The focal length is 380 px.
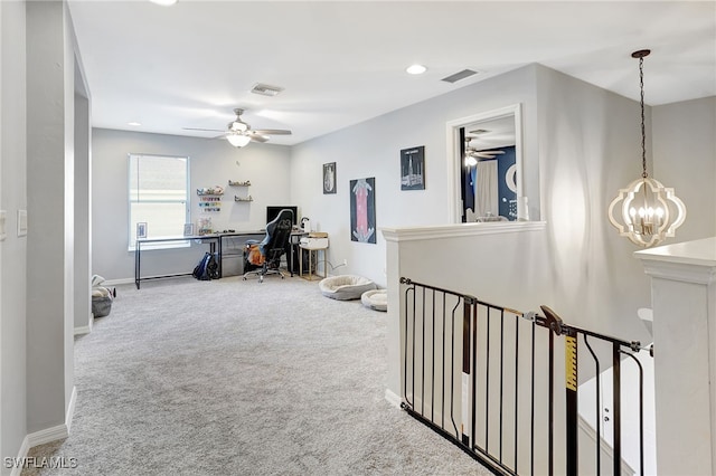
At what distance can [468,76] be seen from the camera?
378 centimetres

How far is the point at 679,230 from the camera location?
472 cm

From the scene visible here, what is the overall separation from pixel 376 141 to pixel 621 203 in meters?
3.11

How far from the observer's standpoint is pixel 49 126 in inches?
77.5

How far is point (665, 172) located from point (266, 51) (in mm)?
4987

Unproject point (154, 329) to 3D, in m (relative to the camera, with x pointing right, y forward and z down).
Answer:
(-2.06, 3.87, 0.93)

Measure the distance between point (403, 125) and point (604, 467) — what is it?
427 cm

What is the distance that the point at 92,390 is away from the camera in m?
2.54

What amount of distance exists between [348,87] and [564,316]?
127 inches

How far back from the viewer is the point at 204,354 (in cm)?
318

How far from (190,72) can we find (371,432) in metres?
3.48

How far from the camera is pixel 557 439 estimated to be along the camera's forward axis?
3.48 metres

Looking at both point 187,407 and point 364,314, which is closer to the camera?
point 187,407

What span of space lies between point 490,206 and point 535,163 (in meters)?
4.49

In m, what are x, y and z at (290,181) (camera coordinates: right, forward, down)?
(-1.40, 7.88, -1.17)

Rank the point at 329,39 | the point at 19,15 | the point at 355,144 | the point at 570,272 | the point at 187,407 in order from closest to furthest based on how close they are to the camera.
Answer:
the point at 19,15, the point at 187,407, the point at 329,39, the point at 570,272, the point at 355,144

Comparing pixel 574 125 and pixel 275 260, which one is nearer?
pixel 574 125

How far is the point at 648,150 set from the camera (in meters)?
4.86

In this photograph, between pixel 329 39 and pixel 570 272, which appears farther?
pixel 570 272

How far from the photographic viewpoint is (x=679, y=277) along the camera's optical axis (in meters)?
1.09

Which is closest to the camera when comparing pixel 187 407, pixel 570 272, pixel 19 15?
pixel 19 15

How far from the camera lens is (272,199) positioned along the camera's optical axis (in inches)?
302

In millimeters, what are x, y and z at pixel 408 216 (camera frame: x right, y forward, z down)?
(661, 4949, -283)
